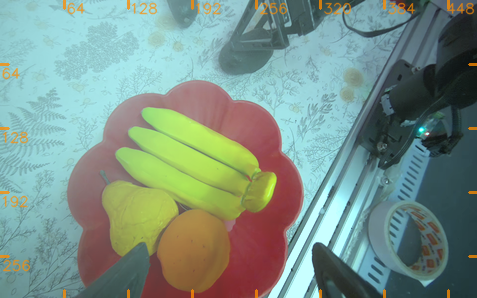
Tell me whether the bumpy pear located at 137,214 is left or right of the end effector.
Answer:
left
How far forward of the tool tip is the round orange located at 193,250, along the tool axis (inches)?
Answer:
1.4 inches
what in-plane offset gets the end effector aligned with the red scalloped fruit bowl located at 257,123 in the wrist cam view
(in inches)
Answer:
1.2 inches to the right, 0.8 inches up
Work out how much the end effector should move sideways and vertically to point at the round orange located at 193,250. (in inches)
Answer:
1.5 inches to the left, 2.2 inches down
